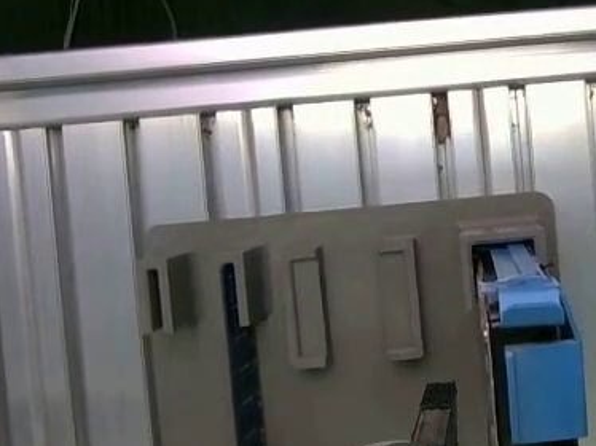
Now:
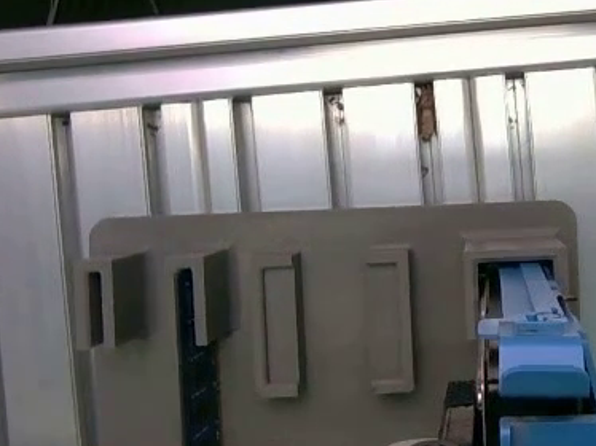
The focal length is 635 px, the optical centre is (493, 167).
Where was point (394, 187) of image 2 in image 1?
[415, 183]
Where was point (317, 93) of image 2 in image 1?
[349, 102]
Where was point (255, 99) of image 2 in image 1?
[296, 107]
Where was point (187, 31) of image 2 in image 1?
[237, 49]
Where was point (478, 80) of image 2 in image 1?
[486, 91]
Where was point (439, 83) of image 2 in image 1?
[452, 93]
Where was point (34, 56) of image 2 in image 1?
[108, 71]
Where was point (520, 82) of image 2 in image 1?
[521, 92]
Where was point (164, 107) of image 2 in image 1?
[219, 114]
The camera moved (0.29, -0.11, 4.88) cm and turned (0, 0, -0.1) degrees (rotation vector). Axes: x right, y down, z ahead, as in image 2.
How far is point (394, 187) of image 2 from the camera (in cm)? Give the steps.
In image 1: (415, 183)
Lens distortion: small
With the camera's turn undone = (415, 183) rotated by (0, 0, 0.1) degrees = (415, 183)
Shift in x = 415 - 394 = 21 px
Pixels from centre = 415 - 493 = -78 px
Depth = (focal length * move right - pixels from centre * move ahead) / shift = (635 * 0.29 - (-78) * 4.88) / 21 = (184.15 - (-380.64)) / 21 = 564.79 / 21 = 26.9 cm
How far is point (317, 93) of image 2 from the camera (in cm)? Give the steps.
In image 1: (349, 102)
Lens distortion: small
With the camera's turn undone = (349, 102) rotated by (0, 0, 0.1) degrees = (349, 102)
Shift in x = 349 - 317 = 32 px
Pixels from centre = 349 - 493 = -144 px
Depth = (focal length * move right - pixels from centre * move ahead) / shift = (635 * 0.29 - (-144) * 4.88) / 32 = (184.15 - (-702.72)) / 32 = 886.87 / 32 = 27.7 cm
